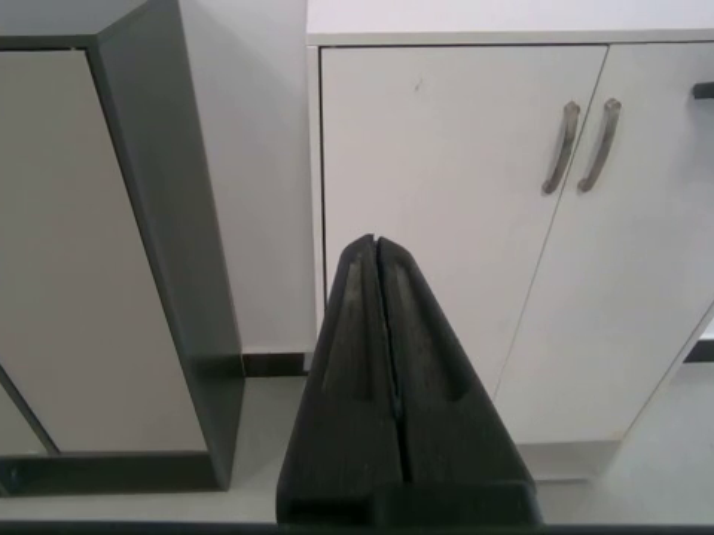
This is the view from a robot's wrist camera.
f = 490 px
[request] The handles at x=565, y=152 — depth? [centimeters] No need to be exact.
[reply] Its depth is about 46 centimeters.
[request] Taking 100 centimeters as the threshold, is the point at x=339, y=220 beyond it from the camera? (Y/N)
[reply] N
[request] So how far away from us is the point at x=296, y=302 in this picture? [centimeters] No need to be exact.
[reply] It's 94 centimeters away.
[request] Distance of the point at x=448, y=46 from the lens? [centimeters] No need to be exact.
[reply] The point at x=448, y=46 sits about 40 centimeters away.
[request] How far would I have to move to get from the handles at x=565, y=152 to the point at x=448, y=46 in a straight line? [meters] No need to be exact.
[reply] My estimate is 0.15 meters.
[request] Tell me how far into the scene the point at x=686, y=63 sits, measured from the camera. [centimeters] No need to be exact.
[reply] 42 centimeters.
